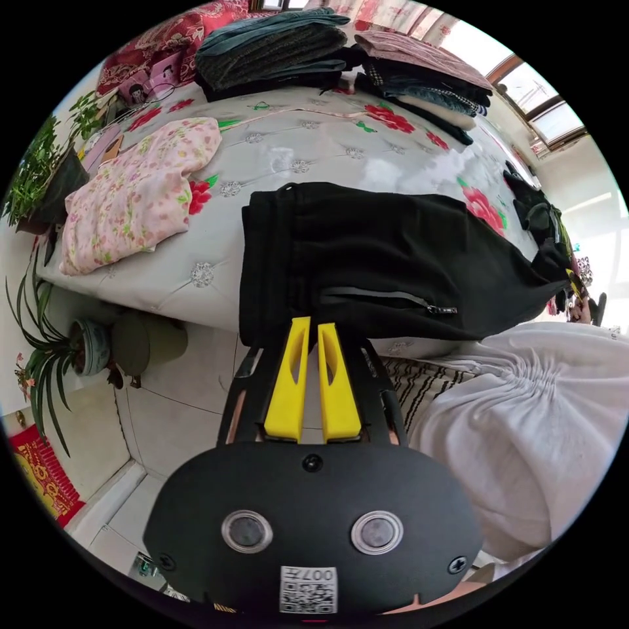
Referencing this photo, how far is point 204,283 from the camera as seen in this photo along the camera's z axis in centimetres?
25.7

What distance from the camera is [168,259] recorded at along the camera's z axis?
0.244 m

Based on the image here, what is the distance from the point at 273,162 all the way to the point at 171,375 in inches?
58.59

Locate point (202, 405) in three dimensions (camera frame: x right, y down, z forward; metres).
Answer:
(-0.840, 0.627, 1.114)

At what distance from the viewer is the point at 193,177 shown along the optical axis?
0.848ft

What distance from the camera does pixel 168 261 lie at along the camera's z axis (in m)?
0.245

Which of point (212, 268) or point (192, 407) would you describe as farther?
point (192, 407)

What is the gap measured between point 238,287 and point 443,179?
0.596m

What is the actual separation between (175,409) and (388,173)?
1792mm

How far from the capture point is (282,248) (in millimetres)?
221

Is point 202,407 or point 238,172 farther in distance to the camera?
point 202,407

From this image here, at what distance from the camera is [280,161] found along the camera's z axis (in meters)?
0.290

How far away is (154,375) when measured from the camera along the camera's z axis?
1072 millimetres

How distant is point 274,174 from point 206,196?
0.138 m

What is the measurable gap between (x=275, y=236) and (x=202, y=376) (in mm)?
1295

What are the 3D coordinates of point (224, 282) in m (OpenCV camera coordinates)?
(-0.144, -0.057, 0.261)

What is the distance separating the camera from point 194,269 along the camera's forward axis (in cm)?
25.3

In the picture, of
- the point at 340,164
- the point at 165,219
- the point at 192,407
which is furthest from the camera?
the point at 192,407

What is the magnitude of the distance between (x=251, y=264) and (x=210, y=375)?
1232 millimetres

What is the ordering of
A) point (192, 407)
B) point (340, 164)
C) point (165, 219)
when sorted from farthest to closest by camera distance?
point (192, 407)
point (340, 164)
point (165, 219)

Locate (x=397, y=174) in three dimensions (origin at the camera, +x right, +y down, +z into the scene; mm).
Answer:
(189, -344, 334)

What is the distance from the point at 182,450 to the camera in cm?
103.5
